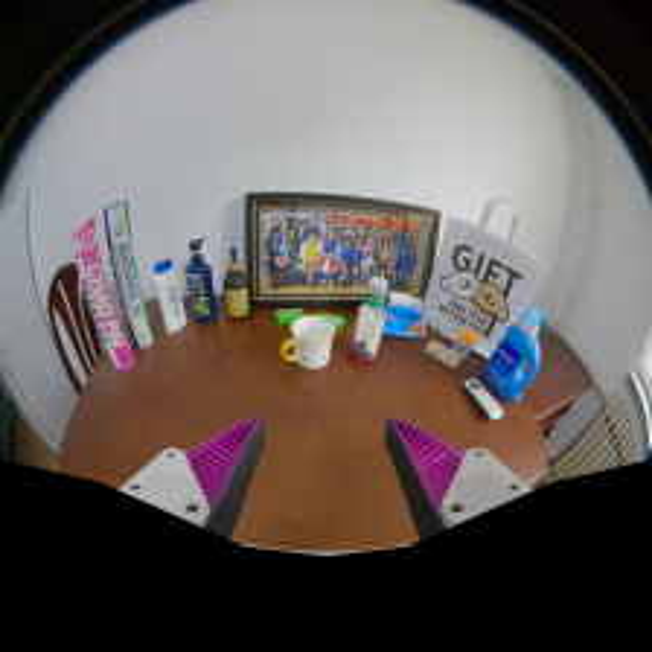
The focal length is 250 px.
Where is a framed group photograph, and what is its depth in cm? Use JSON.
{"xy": [301, 248], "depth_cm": 71.5}
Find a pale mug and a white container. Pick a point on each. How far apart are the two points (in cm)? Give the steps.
Pale mug: at (309, 356), depth: about 54.9 cm
White container: at (167, 280), depth: about 54.9 cm
Offset in the image plane: about 41.2 cm
Depth offset = 54.9 - 54.9 = 0.0 cm
Straight-line distance = sqrt(offset in the image plane^2 + depth offset^2) = sqrt(41.2^2 + 0.0^2) = 41.2 cm
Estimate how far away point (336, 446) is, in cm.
42.0
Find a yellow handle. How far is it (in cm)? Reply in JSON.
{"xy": [286, 344], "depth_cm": 53.3}
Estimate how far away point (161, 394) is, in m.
0.450
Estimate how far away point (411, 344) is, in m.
0.683
